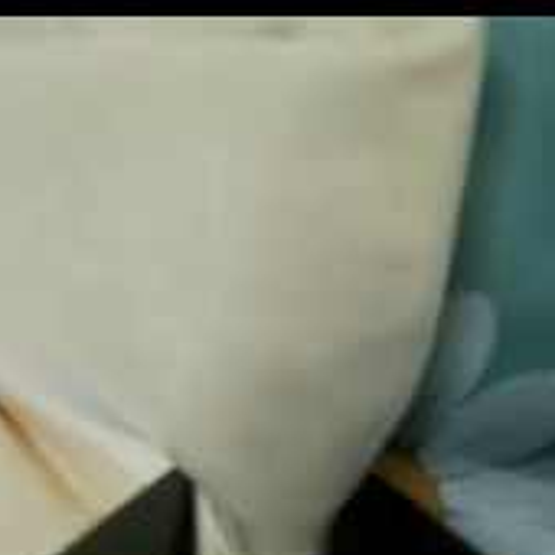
<question>How far does the camera sit from the point at (530, 171), in m? Answer in JSON.</question>
<answer>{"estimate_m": 0.121}</answer>
<question>How far away does the point at (533, 106) sit from the point where this was shot, in m? Answer in JSON.</question>
<answer>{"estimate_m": 0.117}</answer>
<question>How far off is the point at (514, 315) from whoever took this picture, in m? Answer in JSON.</question>
<answer>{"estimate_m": 0.135}</answer>
<question>what depth is the point at (501, 115) at
(Unit: m) Answer in JSON.</question>
<answer>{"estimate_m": 0.122}</answer>
